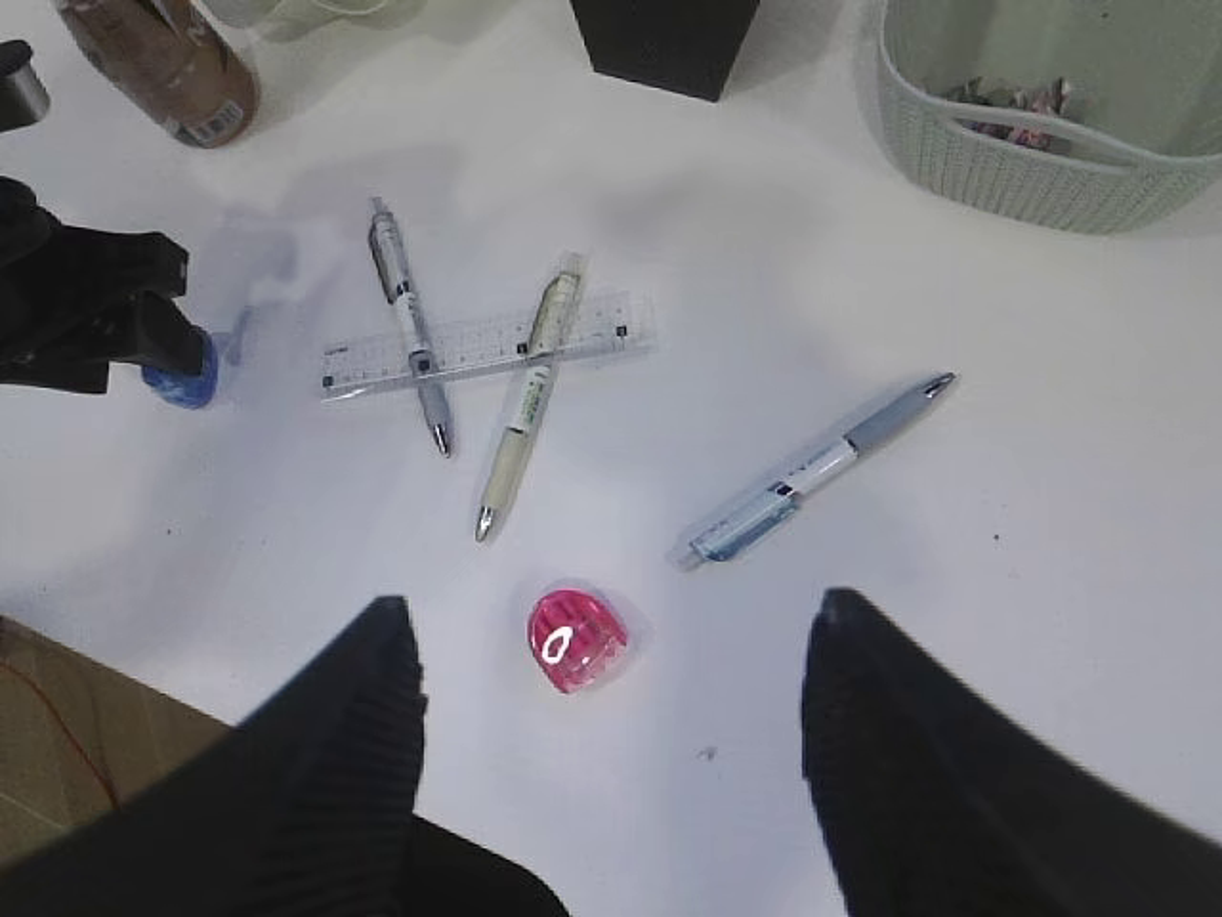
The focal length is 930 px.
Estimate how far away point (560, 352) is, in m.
0.46
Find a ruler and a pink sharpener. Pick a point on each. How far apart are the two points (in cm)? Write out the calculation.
Ruler: pixel (608, 329), depth ~ 45.4 cm
Pink sharpener: pixel (575, 635), depth ~ 40.4 cm
Gap across the image ~ 13.8 cm
Depth gap = 45.4 - 40.4 = 5.0 cm
Straight-line distance = sqrt(gap across the image**2 + depth gap**2) = sqrt(13.8**2 + 5.0**2) = 14.7 cm
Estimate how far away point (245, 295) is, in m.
0.51
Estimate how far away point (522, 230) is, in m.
0.48
